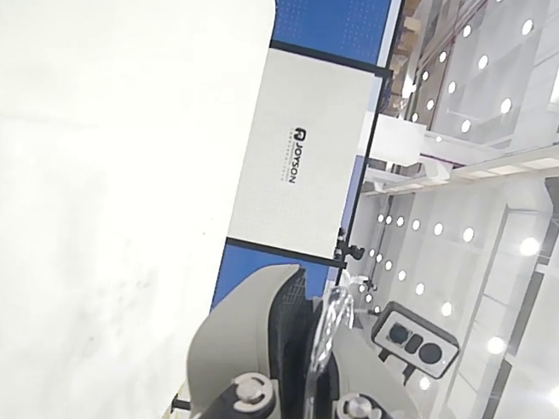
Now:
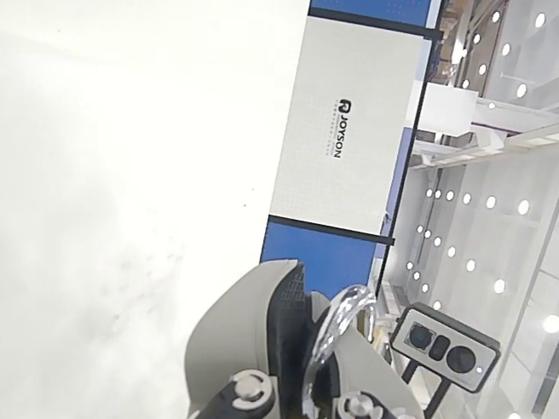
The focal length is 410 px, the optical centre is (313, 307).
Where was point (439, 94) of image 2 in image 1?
[389, 126]
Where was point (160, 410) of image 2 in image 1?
[125, 418]
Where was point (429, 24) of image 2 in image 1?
[380, 62]
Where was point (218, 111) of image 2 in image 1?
[190, 149]
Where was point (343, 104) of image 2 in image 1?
[299, 132]
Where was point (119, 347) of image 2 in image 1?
[97, 360]
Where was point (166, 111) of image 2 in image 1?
[149, 153]
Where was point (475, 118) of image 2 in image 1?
[424, 150]
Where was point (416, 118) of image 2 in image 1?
[368, 147]
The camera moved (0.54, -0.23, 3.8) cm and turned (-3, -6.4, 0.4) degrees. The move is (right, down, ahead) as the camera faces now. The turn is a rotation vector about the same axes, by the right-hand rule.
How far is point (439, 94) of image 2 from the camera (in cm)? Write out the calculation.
Same point in image 1: (389, 126)
Lens distortion: small
Without the rotation = (389, 126) rotated by (3, 6.4, -0.4) degrees = (439, 93)
Disparity in y = 93 - 94 = -1 px, too small to triangulate
Depth ≈ 893.3 cm
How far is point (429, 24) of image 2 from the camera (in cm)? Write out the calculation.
Same point in image 1: (380, 62)
Lens distortion: too large to triangulate
Depth ≈ 248.0 cm
